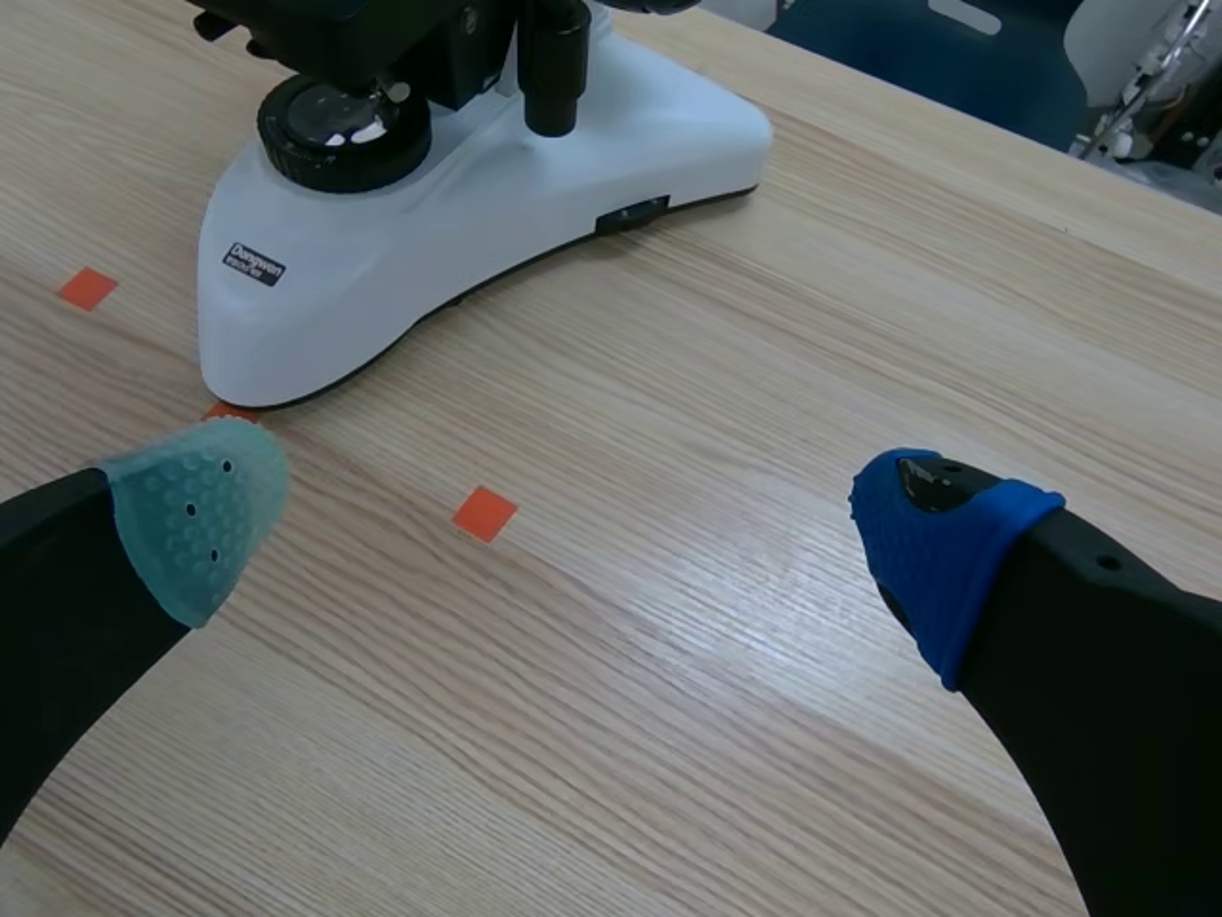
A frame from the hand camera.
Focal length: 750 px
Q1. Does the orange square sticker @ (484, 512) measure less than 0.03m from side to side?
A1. yes

